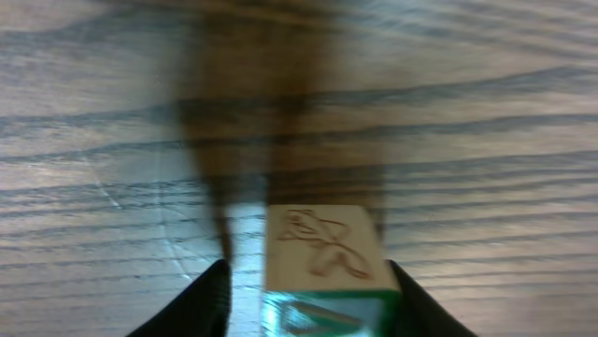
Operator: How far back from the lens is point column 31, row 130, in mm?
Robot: Maybe 73 millimetres.
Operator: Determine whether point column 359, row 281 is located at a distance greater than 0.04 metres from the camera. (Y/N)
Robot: Y.
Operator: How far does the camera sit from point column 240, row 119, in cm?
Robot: Estimated at 7.6 centimetres.
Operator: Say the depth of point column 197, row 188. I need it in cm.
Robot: Point column 197, row 188 sits about 8.5 centimetres away.
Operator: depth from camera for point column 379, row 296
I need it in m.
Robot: Roughly 0.066 metres.
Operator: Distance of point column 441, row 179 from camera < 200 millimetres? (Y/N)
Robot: Y.
